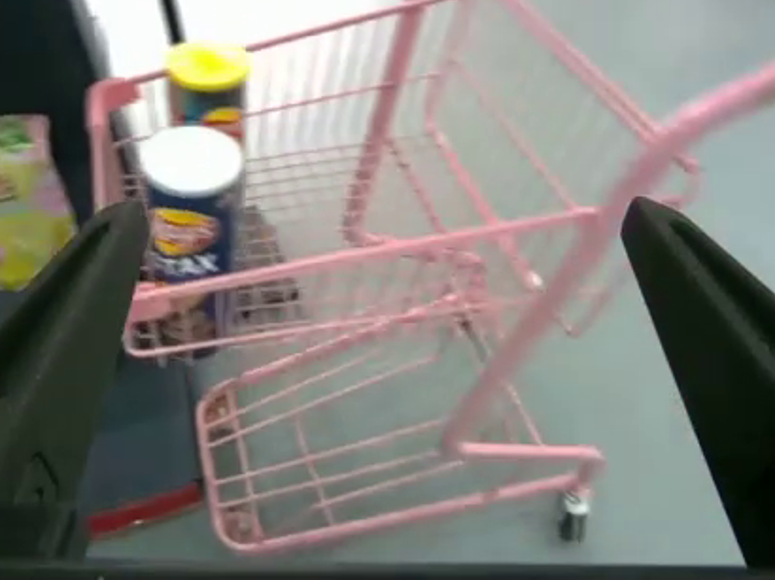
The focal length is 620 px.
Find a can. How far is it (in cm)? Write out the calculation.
Location: (208, 67)
Opposite edges: (170, 88), (244, 94)
Size in pixels = sqrt((244 - 170)**2 + (94 - 88)**2) = 74 px
True size ~ 5.9 cm
Distance from the camera = focal length * true size / size in pixels = 620 * 5.9 / 74 = 49.4 cm
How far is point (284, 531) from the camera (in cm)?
100.1
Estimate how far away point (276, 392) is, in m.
1.15
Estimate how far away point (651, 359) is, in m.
1.27
